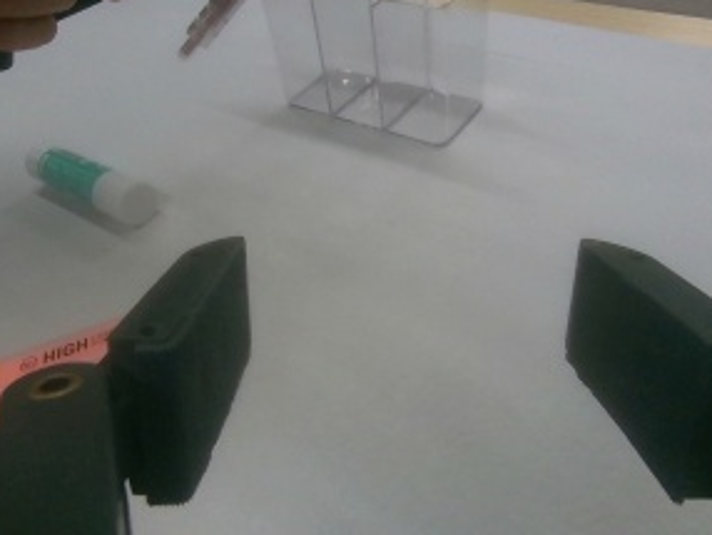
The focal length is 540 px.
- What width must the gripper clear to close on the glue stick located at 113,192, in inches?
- I'd say 0.9 inches.
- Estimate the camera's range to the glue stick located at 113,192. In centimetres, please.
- Looks like 29.4 centimetres.
